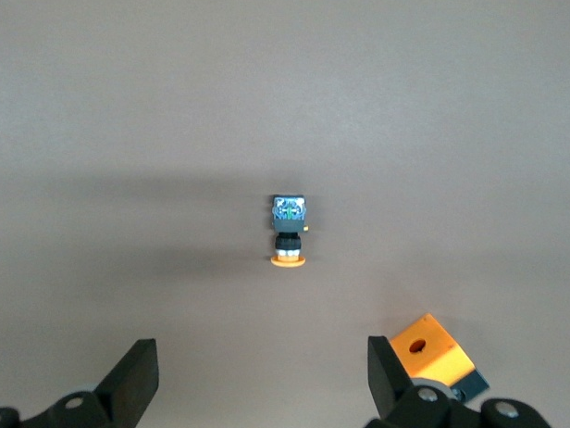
* **farther target (point <558, 404>, point <220, 110>):** Point <558, 404>
* **depth reading for point <501, 83>:** 38 centimeters
* **range to point <231, 206>:** 40 centimeters
